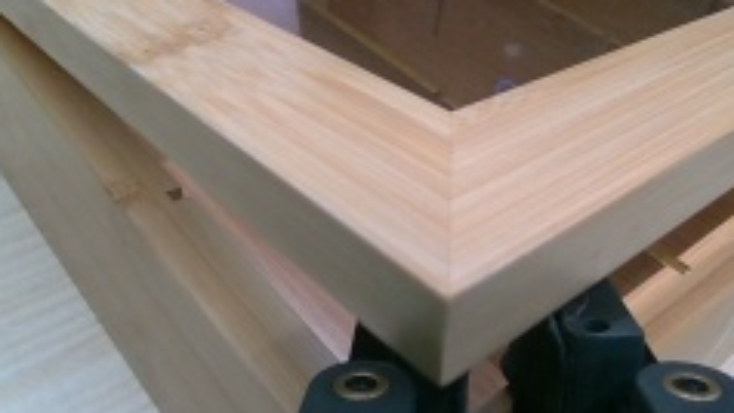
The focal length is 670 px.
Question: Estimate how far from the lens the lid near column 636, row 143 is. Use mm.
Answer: The depth is 82 mm.

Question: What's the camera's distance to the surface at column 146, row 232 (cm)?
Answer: 11.0 cm from the camera.

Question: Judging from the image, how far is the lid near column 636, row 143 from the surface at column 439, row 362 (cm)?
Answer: roughly 3.9 cm

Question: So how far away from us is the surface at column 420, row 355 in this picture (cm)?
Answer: Maybe 6.9 cm.

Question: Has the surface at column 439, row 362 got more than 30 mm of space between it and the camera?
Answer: Yes

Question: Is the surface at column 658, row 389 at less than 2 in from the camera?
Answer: No

